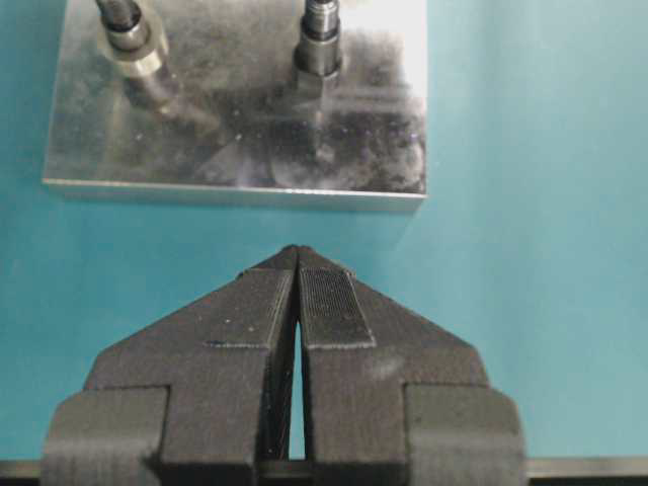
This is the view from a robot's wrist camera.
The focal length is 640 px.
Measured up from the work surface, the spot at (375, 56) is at 2.0 centimetres.
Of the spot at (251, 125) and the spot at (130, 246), the spot at (130, 246) is lower.
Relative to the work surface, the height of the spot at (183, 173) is 2.1 centimetres.
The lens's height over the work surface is 25.2 centimetres.
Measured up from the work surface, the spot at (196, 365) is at 17.9 centimetres.
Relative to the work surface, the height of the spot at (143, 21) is 5.2 centimetres.
